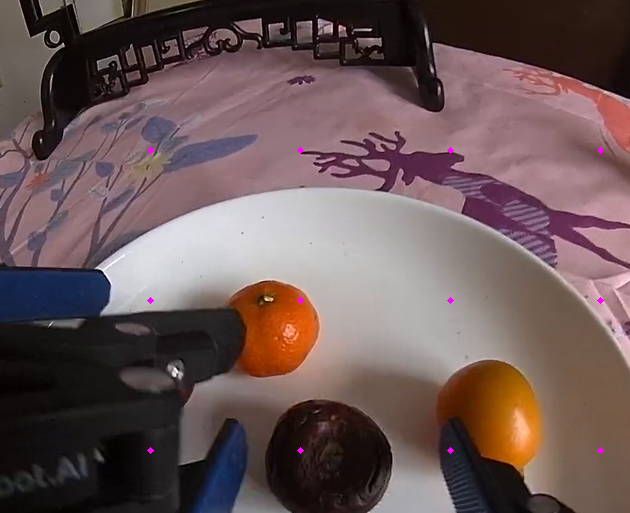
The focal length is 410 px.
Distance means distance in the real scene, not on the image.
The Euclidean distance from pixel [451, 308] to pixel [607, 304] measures 90 mm.
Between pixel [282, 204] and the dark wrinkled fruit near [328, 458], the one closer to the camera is the dark wrinkled fruit near [328, 458].
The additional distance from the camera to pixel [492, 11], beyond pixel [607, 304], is 611 mm.
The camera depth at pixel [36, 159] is 347 mm.
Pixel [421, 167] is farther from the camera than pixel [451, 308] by 88 mm.
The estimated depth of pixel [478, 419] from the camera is 114 mm.
